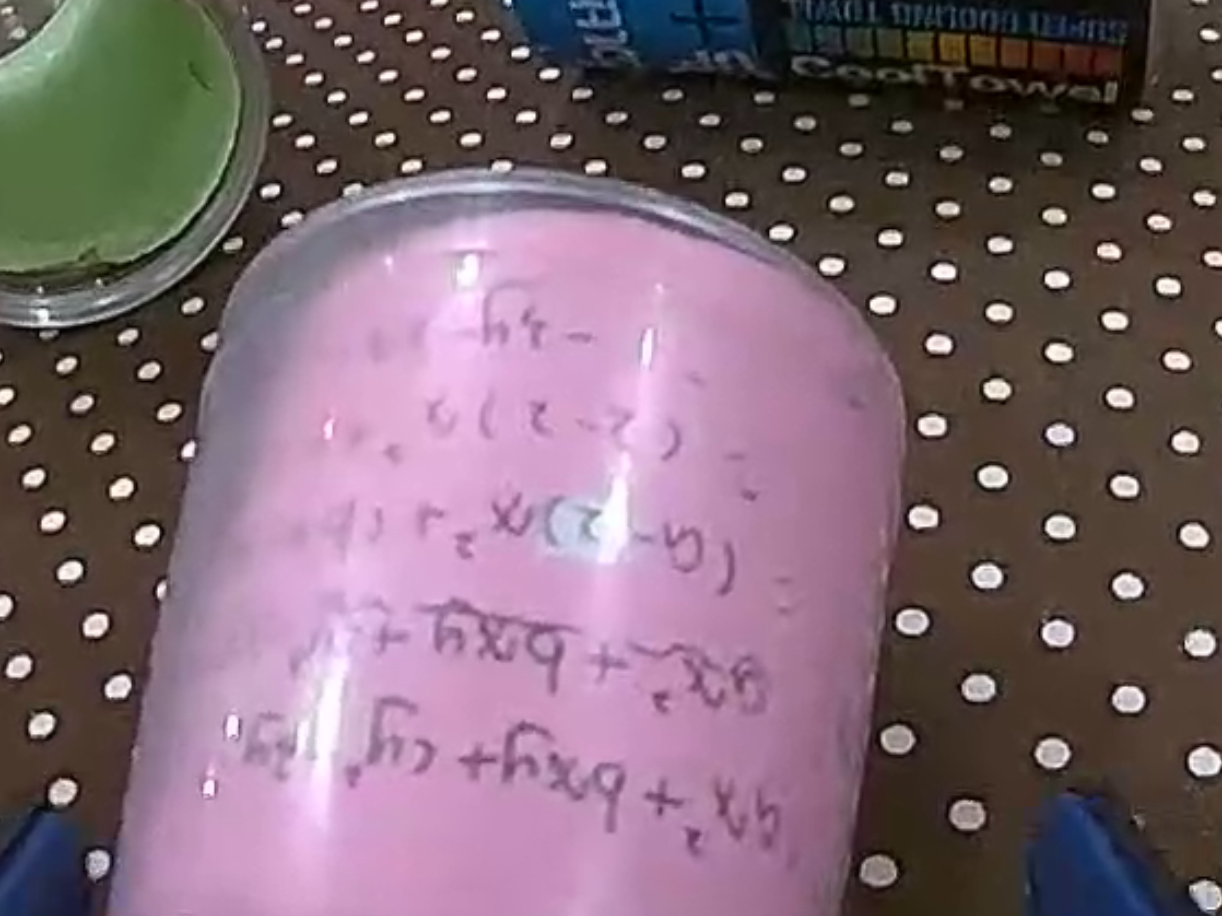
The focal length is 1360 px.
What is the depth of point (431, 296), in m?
0.102
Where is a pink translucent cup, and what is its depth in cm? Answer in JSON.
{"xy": [497, 774], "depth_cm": 8.6}
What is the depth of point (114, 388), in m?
0.210
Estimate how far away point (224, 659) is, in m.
0.097
